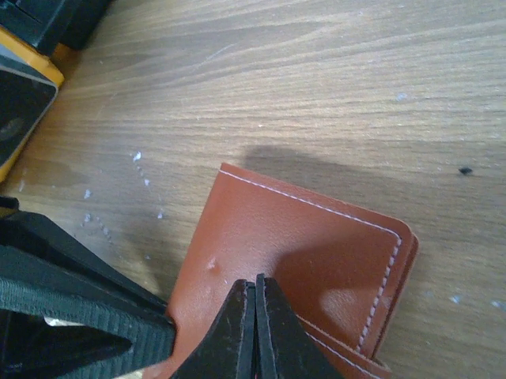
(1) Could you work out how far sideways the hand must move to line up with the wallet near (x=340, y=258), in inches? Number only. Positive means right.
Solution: 1.0
